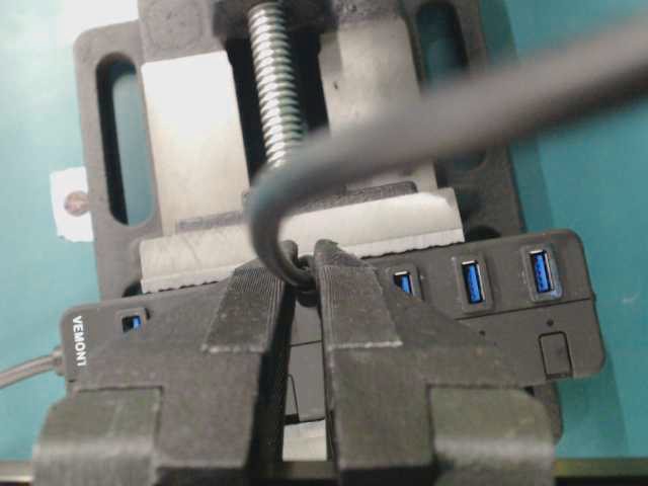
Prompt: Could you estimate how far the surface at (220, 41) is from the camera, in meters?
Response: 0.239 m

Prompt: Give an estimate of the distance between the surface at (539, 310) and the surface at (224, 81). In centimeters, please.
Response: 13.1 cm

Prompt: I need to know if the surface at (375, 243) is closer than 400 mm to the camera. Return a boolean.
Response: True

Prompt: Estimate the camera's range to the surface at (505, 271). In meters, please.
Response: 0.199 m

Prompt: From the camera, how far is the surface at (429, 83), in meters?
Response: 0.262 m

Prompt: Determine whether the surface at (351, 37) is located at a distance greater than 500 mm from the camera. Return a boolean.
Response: False

